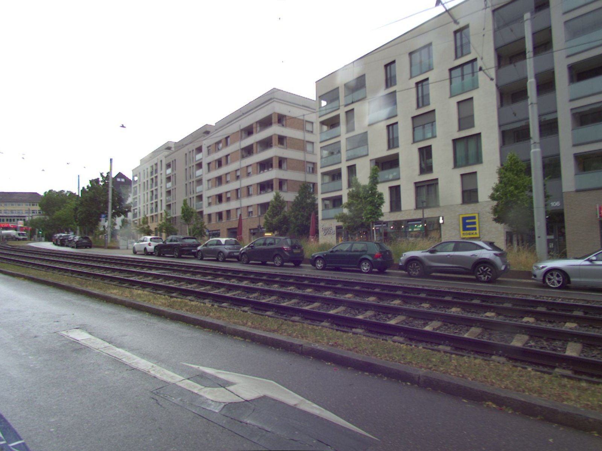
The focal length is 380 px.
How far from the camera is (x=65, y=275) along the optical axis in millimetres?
14005

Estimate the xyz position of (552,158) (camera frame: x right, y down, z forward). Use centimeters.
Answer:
(1703, -440, 2627)

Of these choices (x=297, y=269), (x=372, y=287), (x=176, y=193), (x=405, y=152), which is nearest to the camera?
(x=372, y=287)

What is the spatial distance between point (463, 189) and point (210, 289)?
25267 mm

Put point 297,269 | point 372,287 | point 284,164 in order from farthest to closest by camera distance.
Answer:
point 284,164
point 297,269
point 372,287

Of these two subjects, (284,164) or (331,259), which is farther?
(284,164)

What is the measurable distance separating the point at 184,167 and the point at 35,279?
6348 cm

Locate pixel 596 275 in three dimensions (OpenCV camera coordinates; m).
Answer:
(9.11, 1.49, 12.06)

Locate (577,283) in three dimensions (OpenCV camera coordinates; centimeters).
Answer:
(876, 178, 1235)

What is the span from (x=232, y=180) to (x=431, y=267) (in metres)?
45.9

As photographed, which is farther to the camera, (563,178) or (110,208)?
(110,208)

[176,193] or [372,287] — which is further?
[176,193]

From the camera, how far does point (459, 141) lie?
1211 inches

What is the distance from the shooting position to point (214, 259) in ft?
77.7

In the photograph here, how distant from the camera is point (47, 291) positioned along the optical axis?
9573 mm

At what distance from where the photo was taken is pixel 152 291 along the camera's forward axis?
32.9 ft

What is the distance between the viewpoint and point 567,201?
24874 millimetres

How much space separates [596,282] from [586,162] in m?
18.3

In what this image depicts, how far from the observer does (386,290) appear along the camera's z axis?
35.7 ft

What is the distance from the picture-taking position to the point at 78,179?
65.9m

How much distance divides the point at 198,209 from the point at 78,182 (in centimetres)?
2205

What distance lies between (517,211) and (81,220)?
47.8 meters

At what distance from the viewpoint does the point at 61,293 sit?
9.13 meters
